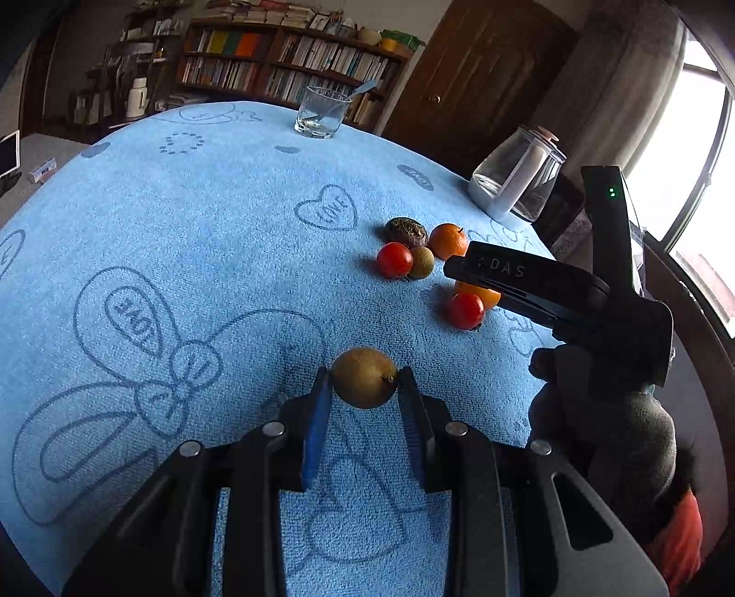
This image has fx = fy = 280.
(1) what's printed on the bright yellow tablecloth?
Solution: the tablecloth is actually blue, and it has hearts, flower-like outlines and the word love on it.
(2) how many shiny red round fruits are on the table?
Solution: two of them
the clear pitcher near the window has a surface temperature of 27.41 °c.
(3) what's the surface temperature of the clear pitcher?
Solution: the clear pitcher's surface temperature is 27.41 °c.
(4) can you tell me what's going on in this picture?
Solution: a black gripper holds a brown round fruit over a cloth-covered table with more fruit, a drinking glass and a clear pitcher, while a gloved hand holds another black device on the right and a bookshelf stands behind.
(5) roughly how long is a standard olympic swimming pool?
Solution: an olympic swimming pool is 50 metres long.
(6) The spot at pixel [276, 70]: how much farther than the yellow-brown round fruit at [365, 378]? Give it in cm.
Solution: Around 118.0 centimetres
